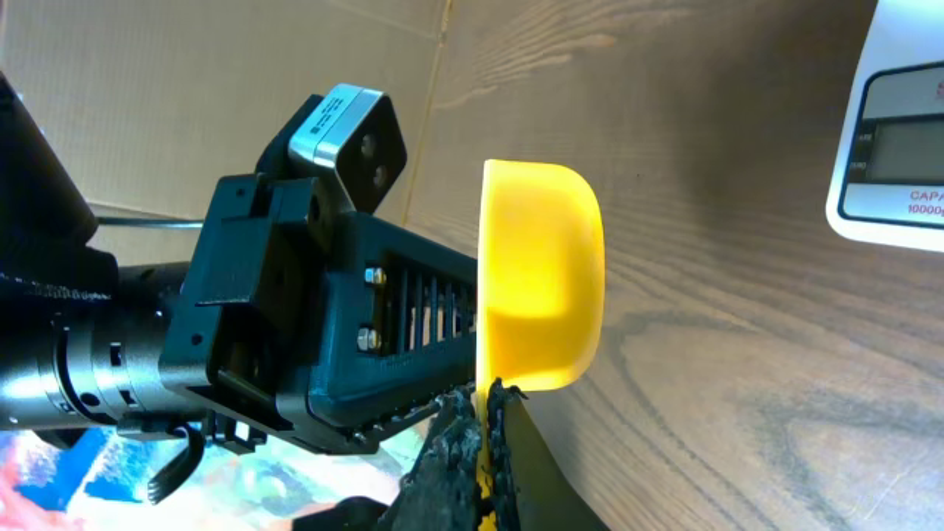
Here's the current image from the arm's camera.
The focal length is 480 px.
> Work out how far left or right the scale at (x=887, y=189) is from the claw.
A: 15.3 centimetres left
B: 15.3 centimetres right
B
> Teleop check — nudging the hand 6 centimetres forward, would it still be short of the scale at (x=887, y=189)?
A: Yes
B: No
A
